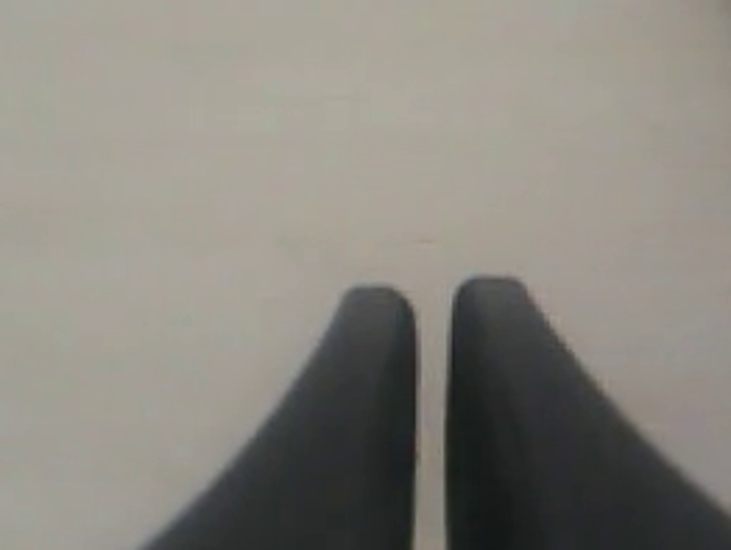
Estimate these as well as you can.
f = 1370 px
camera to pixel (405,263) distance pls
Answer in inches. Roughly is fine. 16 inches.
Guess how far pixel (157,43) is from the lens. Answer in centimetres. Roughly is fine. 50 centimetres.
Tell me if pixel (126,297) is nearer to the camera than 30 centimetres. No.
